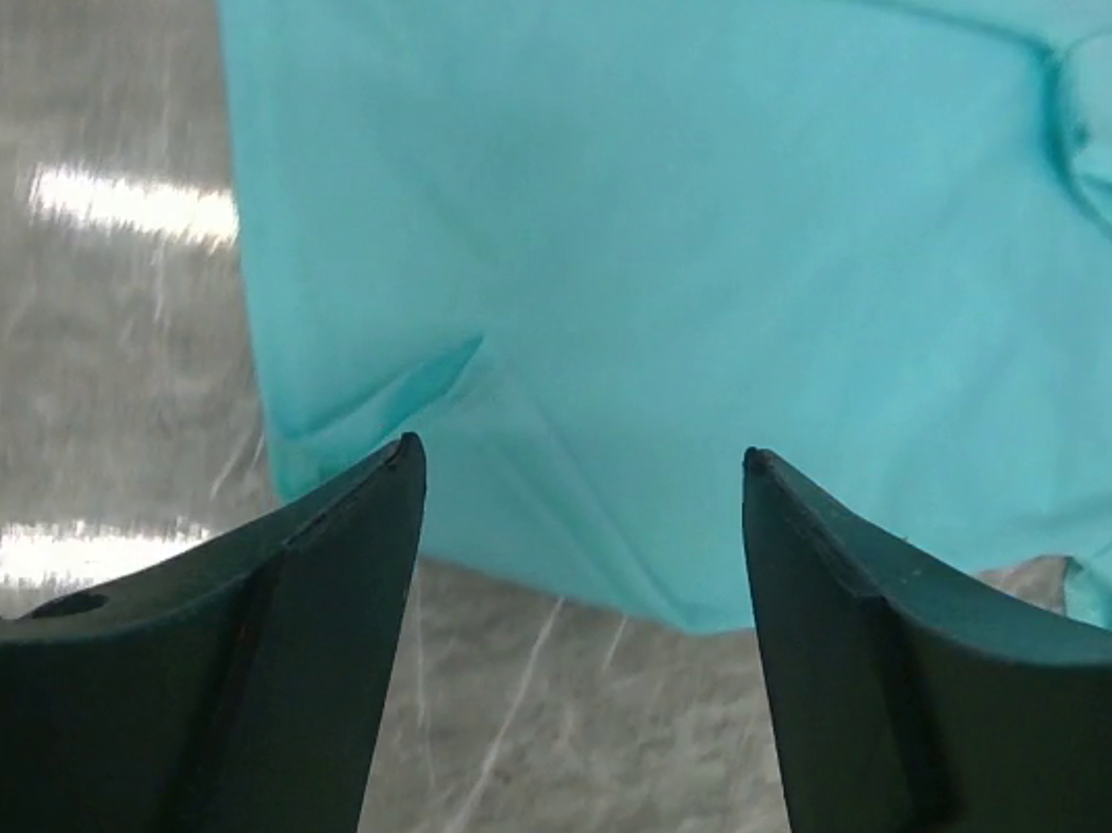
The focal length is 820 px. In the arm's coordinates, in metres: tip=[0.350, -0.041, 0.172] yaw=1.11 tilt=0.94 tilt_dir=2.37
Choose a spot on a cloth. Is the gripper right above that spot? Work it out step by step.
Cloth: pixel (647, 169)
Spot straight below the gripper: (437, 412)
Offset right in the picture ≈ 0.079 m
Offset up in the picture ≈ 0.093 m
Picture right, in the arm's axes = (cos(yaw), sin(yaw)) = (cos(1.11), sin(1.11)) = (0.445, 0.896)
Picture up, in the arm's axes = (-sin(yaw), cos(yaw)) = (-0.896, 0.445)
Move = offset right * picture right + offset up * picture up = 0.079 * (0.445, 0.896) + 0.093 * (-0.896, 0.445) = (-0.048, 0.112) m
Target = tip + move = (0.350, -0.041) + (-0.048, 0.112) = (0.302, 0.071) m
Distance to move = sqrt((-0.048)^2 + 0.112^2) = 0.122 m
Lined up (within 0.02 m)? 0.122 >= 0.02, so no
